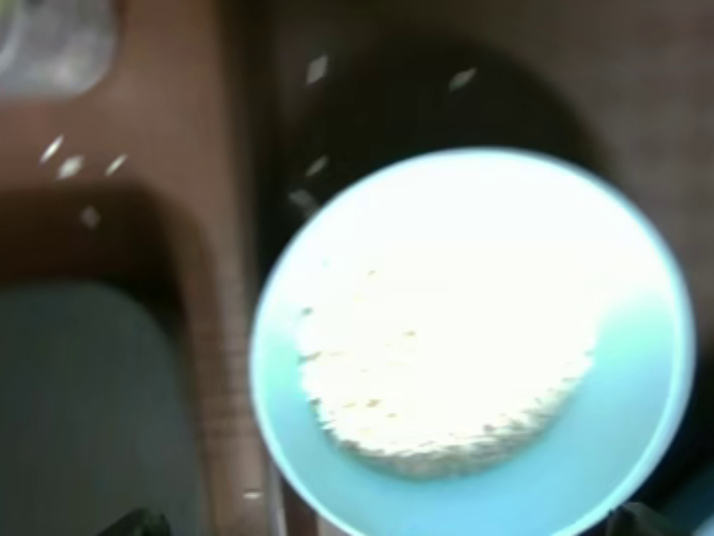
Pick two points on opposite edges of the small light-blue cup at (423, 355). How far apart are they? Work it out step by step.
True size ≈ 12.2 cm
Edges: (252, 355), (693, 355)
Size in pixels = 693 - 252 = 441 px
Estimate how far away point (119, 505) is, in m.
0.23
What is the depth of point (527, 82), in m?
0.20
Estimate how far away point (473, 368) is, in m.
0.21
